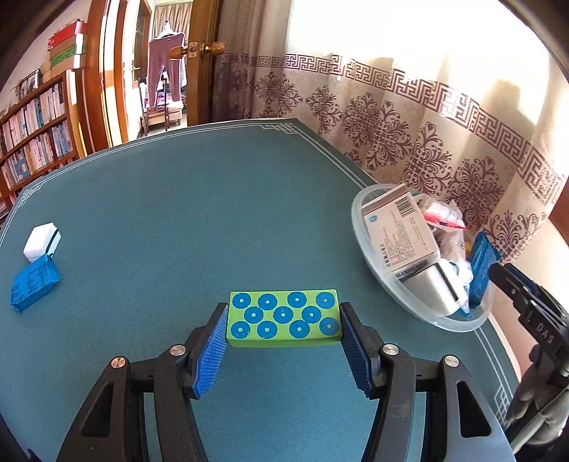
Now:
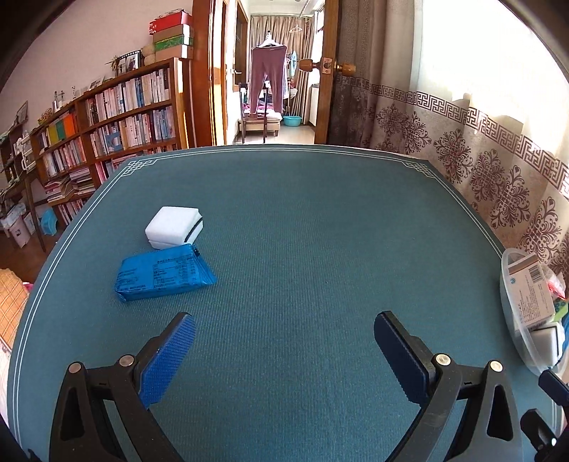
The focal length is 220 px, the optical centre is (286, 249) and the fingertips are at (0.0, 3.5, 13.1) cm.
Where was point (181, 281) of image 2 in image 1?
[41, 284]
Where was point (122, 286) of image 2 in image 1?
[14, 299]
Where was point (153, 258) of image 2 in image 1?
[27, 271]
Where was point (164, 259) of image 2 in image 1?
[33, 270]
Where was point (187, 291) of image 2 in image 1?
[49, 291]
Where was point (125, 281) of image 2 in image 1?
[14, 295]
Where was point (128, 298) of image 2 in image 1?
[19, 308]
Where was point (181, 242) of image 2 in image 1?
[43, 253]
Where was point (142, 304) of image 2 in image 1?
[28, 310]
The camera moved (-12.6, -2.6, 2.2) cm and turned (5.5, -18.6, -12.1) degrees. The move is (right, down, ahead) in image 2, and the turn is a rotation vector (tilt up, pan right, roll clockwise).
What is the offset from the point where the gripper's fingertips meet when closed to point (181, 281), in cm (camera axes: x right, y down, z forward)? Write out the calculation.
Same point in image 1: (41, 284)
Lens distortion: too large to triangulate
Estimated depth ~ 16.9 cm
Right of the camera ~ -8.8 cm
Down from the camera ~ 2.7 cm
From the fingertips = (right, down, depth) - fingertips = (-8.8, 2.7, 16.9) - (0.0, 3.5, 13.1) = (-8.8, -0.8, 3.8) cm
Between the fingers? no
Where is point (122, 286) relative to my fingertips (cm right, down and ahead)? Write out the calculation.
Same point in image 1: (14, 299)
Lens distortion: too large to triangulate
Estimated depth ~ 15.5 cm
Right of the camera ~ -14.7 cm
Down from the camera ~ 3.3 cm
From the fingertips = (right, down, depth) - fingertips = (-14.7, 3.3, 15.5) - (0.0, 3.5, 13.1) = (-14.7, -0.2, 2.4) cm
Between the fingers? no
